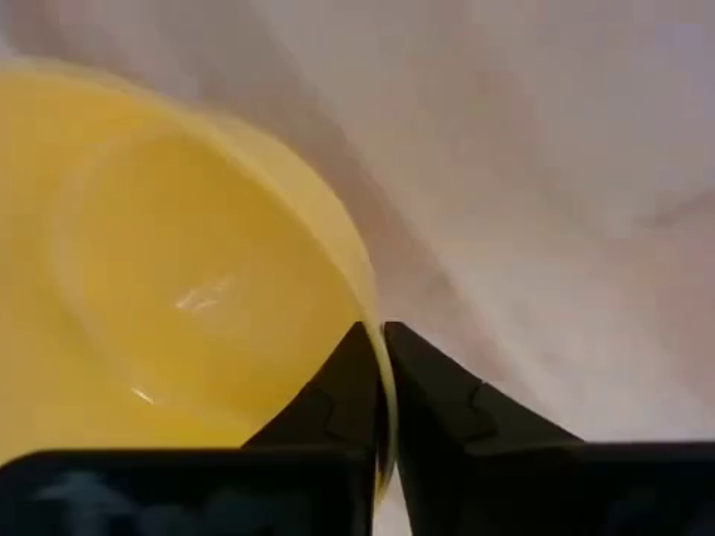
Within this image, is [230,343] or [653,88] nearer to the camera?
[653,88]

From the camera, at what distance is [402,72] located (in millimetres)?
139

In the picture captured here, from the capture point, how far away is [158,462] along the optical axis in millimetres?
33

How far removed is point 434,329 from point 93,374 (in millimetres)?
112

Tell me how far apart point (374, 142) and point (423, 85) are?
0.02m

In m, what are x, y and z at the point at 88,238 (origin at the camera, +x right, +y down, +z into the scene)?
(-0.081, -0.009, 0.143)

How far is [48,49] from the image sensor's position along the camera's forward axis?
0.16 meters

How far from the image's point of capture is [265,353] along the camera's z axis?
151mm

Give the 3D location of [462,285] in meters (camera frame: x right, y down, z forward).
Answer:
(0.034, 0.006, 0.158)

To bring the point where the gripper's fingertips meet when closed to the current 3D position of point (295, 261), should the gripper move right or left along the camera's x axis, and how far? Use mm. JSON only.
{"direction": "left", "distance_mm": 26}

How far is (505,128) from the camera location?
0.456ft

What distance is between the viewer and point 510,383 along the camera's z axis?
0.545 ft

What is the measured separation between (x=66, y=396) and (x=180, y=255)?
0.06 m

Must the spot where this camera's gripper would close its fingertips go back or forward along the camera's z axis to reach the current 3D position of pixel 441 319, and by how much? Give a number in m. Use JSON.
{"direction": "forward", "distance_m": 0.054}

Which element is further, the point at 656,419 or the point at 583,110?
the point at 656,419

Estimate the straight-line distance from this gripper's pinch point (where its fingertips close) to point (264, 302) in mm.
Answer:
55

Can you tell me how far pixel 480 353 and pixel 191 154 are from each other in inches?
4.40

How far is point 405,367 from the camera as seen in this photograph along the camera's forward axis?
8.2 cm

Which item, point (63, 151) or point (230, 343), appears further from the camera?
point (230, 343)

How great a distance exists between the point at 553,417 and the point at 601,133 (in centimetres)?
9.4

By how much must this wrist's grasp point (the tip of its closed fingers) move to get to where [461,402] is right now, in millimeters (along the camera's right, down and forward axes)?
(7, 0, -41)

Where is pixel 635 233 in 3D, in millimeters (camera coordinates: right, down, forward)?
(80, -10, 141)

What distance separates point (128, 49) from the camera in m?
0.15

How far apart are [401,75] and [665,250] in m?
0.09

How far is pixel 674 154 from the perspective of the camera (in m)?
0.13
